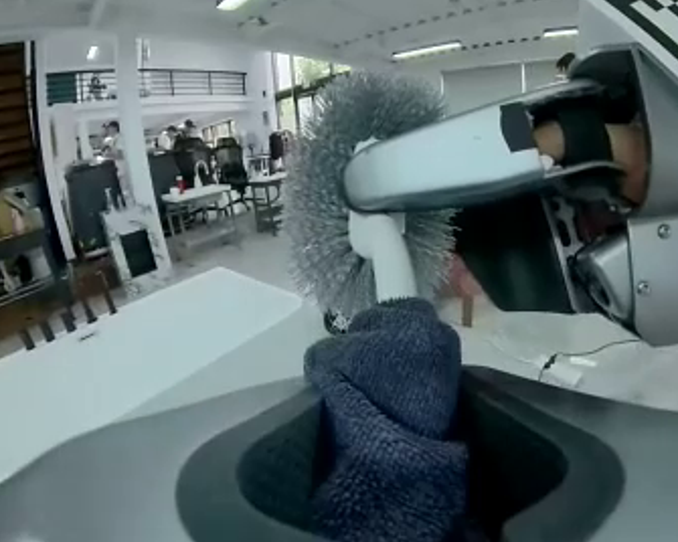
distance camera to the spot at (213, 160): 13 feet
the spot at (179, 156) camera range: 12 feet
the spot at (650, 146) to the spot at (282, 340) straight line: 4 feet
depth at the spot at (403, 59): 14 feet
